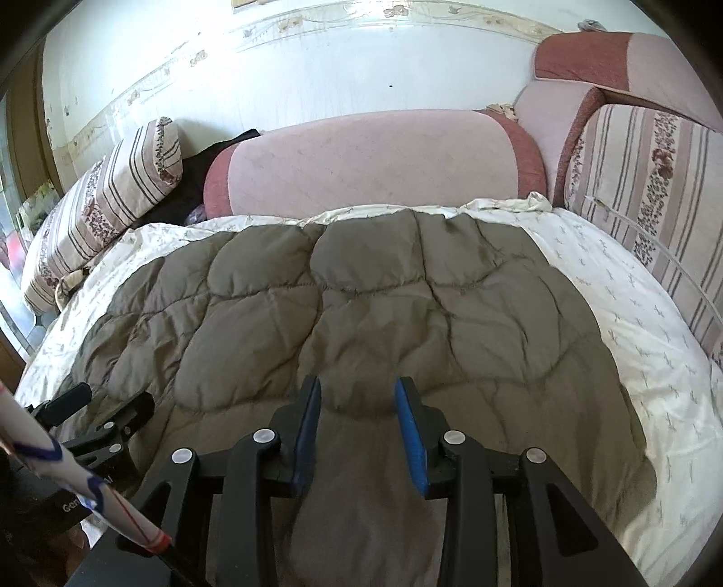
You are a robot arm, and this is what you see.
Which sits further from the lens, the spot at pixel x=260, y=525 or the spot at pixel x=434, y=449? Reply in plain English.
The spot at pixel x=434, y=449 is the more distant one.
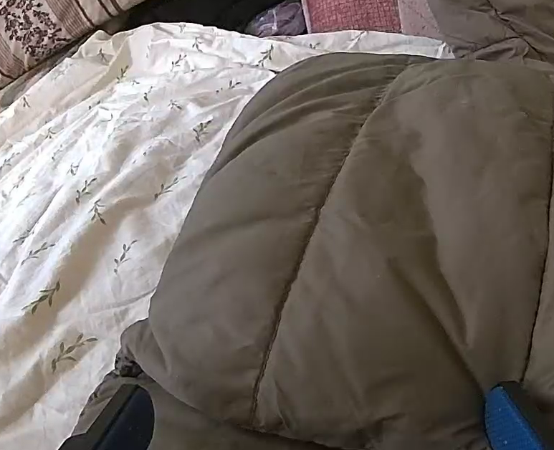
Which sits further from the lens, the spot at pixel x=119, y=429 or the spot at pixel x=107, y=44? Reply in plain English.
The spot at pixel x=107, y=44 is the more distant one.
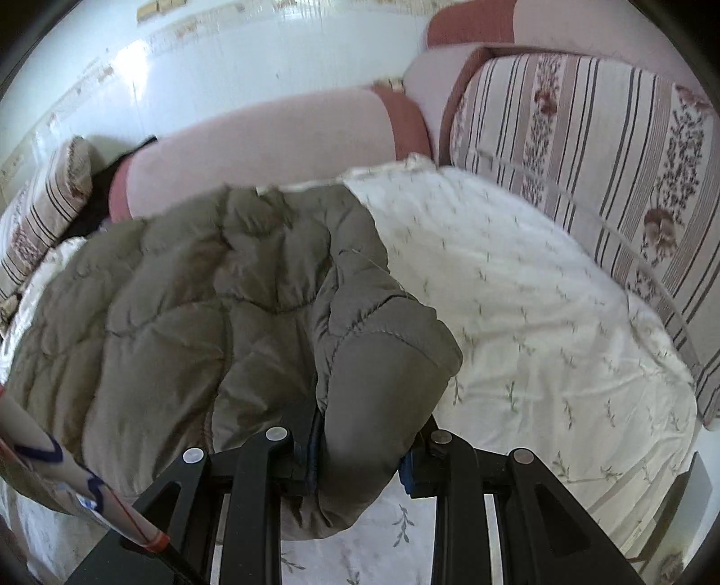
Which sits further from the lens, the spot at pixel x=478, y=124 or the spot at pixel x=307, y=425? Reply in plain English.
The spot at pixel x=478, y=124 is the more distant one.
